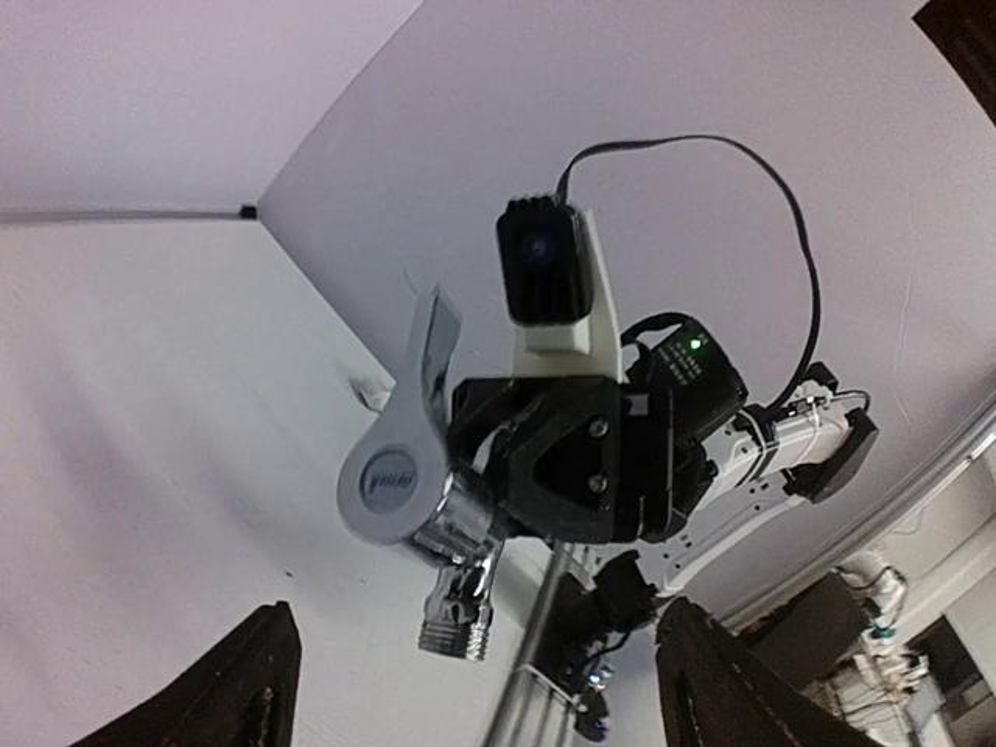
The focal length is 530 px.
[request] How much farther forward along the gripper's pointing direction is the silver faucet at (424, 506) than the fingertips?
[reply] 5.0 centimetres.
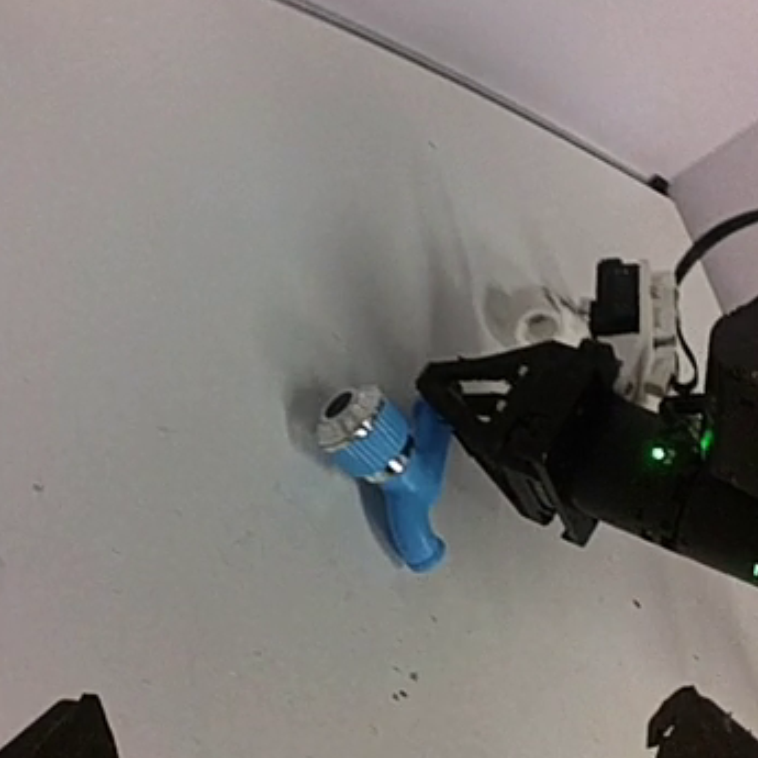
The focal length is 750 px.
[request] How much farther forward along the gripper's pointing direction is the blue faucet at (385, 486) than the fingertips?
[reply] 22.8 centimetres.
